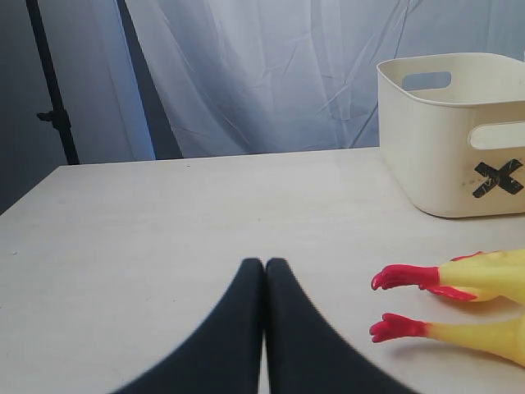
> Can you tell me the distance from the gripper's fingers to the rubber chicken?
I estimate 30.9 cm.
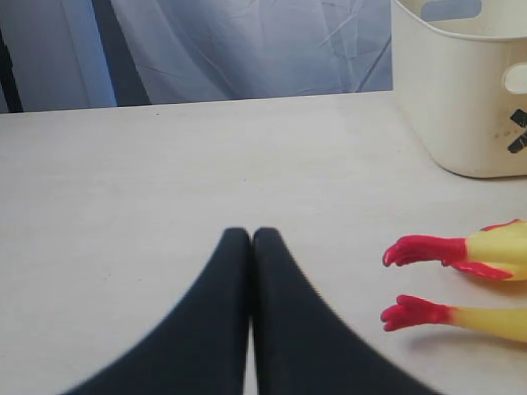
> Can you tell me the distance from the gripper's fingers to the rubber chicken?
I estimate 30.9 cm.
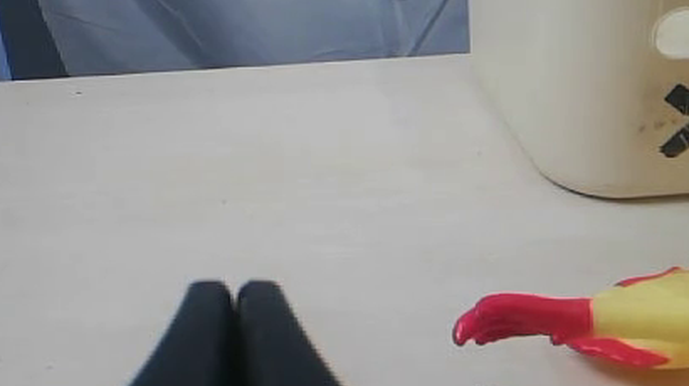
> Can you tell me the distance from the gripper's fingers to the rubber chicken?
I estimate 30.9 cm.
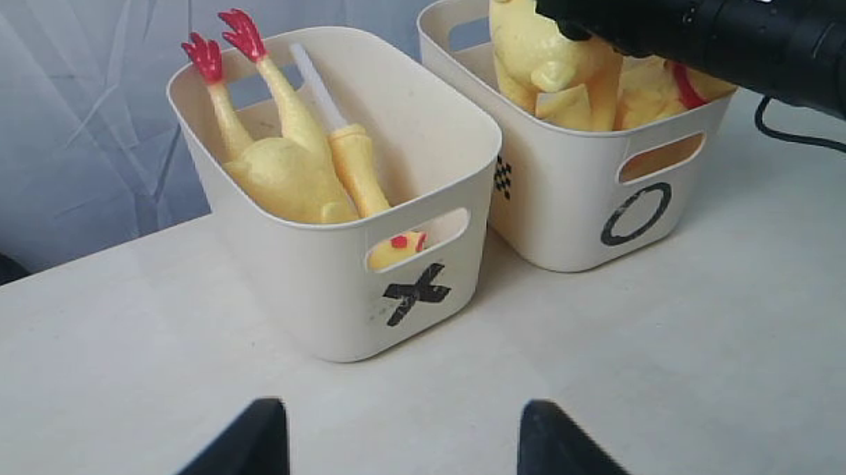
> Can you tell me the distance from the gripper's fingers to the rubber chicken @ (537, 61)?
I estimate 39.1 cm.
